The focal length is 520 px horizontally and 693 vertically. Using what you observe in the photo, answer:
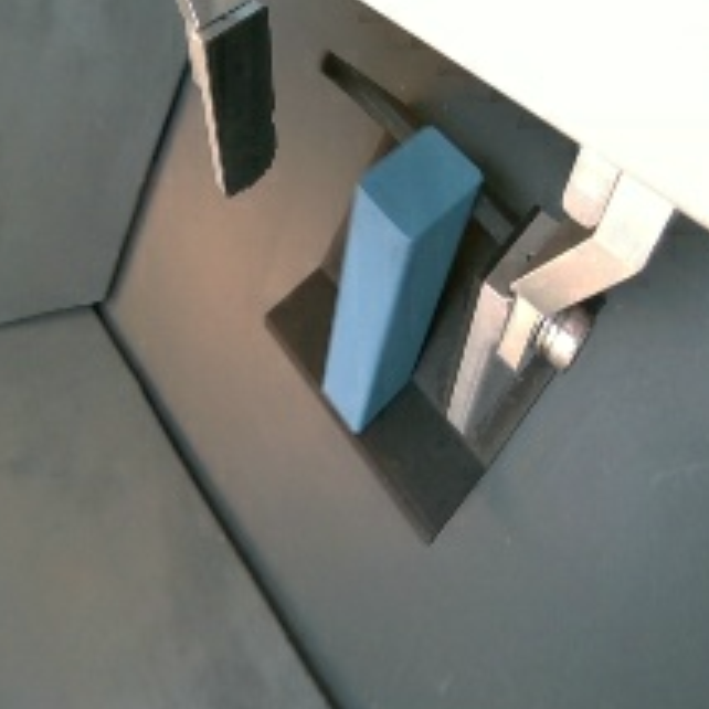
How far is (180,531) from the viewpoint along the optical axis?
33.2 centimetres

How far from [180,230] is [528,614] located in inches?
10.77

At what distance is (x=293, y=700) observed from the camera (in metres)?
0.300

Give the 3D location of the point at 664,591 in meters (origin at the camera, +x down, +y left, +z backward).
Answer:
(0.075, -0.130, -0.223)

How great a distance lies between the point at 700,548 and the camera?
21.6 centimetres

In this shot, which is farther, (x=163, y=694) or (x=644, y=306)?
(x=163, y=694)

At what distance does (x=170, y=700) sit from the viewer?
296 mm

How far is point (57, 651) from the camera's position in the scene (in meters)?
0.302

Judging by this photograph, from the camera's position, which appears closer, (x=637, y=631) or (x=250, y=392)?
(x=637, y=631)

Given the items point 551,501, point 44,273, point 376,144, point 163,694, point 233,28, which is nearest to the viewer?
point 233,28

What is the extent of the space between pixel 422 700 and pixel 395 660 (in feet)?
0.067

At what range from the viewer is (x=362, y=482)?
0.291 metres

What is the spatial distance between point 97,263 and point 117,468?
11.6cm

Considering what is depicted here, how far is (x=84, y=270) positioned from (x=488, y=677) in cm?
33.6

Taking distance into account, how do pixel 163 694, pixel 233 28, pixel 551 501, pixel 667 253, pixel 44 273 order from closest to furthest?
pixel 233 28, pixel 667 253, pixel 551 501, pixel 163 694, pixel 44 273

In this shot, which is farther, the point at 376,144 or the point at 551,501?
the point at 376,144

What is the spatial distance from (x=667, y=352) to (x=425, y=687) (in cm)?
17.4

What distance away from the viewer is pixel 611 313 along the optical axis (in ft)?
0.743

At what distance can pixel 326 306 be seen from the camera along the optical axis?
27.7 centimetres

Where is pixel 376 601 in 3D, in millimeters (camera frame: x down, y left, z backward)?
(105, -12, -292)

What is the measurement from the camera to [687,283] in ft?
0.698

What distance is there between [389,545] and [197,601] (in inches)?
5.05

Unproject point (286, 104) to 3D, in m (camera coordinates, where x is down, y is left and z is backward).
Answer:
(-0.109, 0.040, -0.298)
